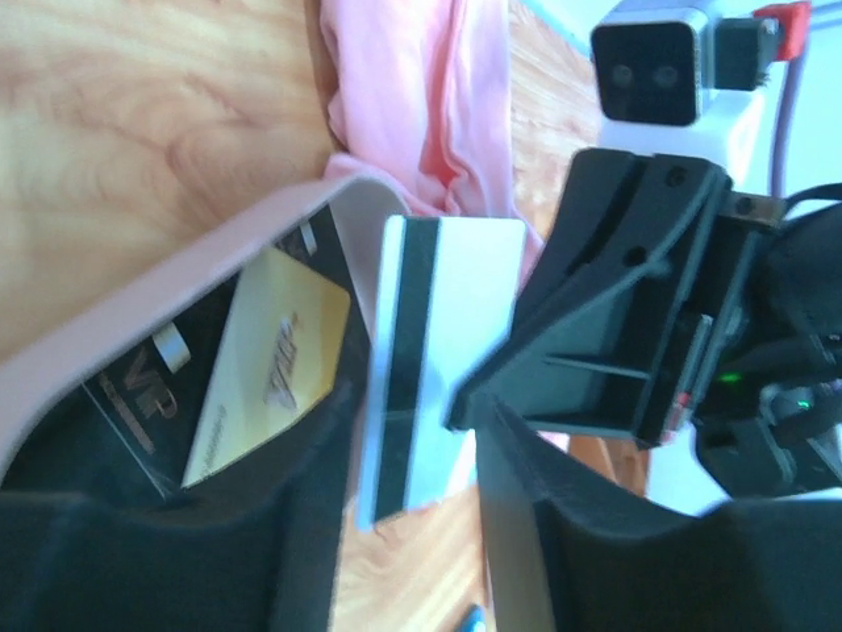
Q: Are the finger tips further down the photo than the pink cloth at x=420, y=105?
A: Yes.
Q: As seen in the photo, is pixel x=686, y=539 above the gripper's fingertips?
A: No.
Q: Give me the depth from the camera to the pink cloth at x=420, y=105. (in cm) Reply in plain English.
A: The pink cloth at x=420, y=105 is at a depth of 26.2 cm.
